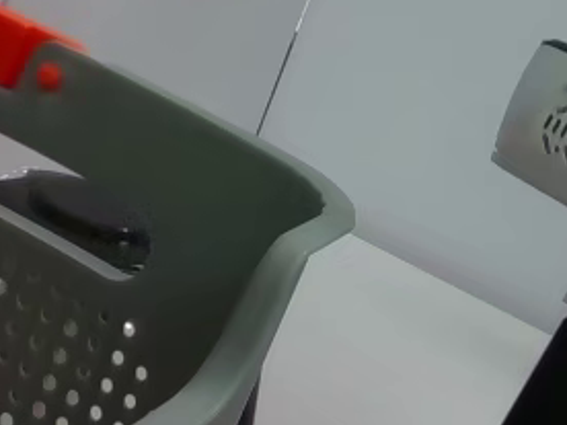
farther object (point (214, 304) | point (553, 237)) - Point (553, 237).
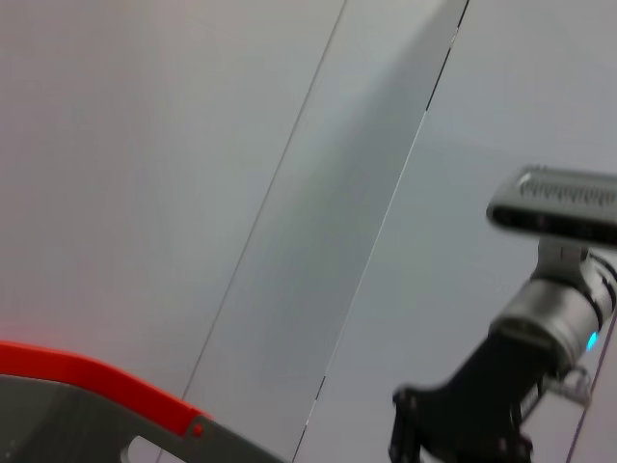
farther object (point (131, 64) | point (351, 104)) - Point (351, 104).
